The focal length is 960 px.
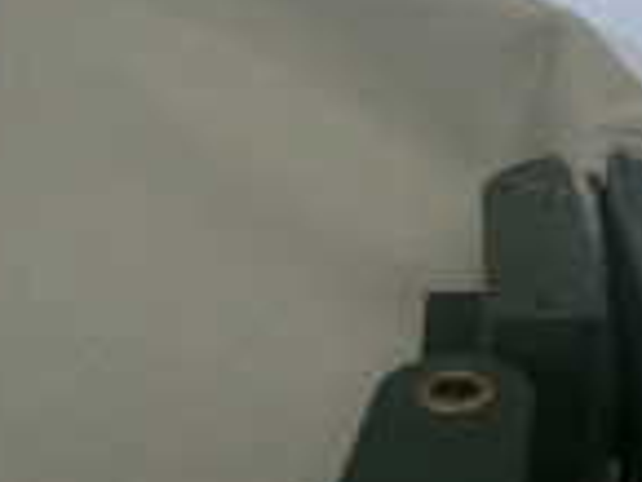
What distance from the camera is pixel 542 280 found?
8.2 cm

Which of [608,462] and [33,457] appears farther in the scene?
[33,457]

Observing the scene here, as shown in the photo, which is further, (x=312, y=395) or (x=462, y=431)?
(x=312, y=395)

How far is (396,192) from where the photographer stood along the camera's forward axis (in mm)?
110

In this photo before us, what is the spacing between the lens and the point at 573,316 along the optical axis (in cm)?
7.7

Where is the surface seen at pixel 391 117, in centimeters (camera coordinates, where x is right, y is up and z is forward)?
(0.9, 1.5, 11.7)

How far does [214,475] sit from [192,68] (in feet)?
0.18

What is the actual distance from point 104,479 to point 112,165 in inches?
1.55

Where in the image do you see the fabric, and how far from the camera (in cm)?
(24, 179), 12.5 cm

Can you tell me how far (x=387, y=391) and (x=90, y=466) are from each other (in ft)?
0.14

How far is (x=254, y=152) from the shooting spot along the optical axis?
4.67 inches

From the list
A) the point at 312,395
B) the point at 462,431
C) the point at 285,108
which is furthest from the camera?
the point at 285,108

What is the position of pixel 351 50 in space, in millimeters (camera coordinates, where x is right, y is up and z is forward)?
(4, 24, 122)

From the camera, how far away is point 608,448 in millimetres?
84

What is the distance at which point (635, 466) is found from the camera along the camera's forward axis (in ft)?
0.26

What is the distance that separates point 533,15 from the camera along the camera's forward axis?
0.367ft

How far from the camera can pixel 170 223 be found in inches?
4.55
